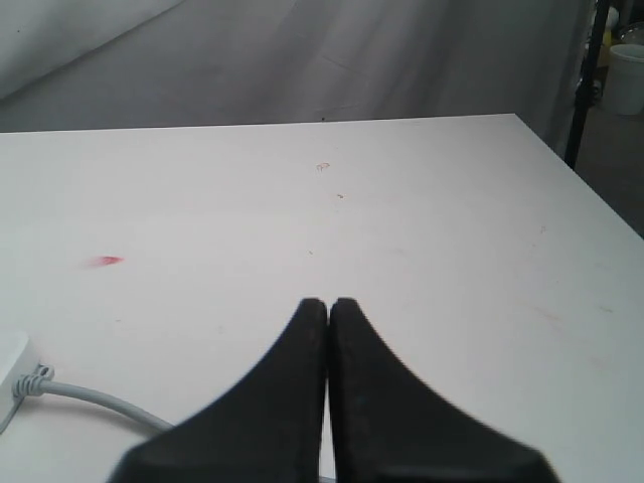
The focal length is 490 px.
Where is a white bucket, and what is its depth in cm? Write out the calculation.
Position in the image: (625, 83)
Opposite edges: (622, 44), (622, 114)
Size in pixels = 114 - 44 = 70 px
True size ≈ 37.2 cm
Distance from the camera = focal length × true size / size in pixels = 490 × 37.2 / 70 = 260.4 cm
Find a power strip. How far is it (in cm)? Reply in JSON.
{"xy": [18, 359], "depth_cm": 30.0}
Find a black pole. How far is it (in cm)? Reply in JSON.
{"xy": [585, 91], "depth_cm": 91.7}
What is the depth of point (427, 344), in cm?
34.7
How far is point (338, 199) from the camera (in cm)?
50.9
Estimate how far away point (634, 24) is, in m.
3.035
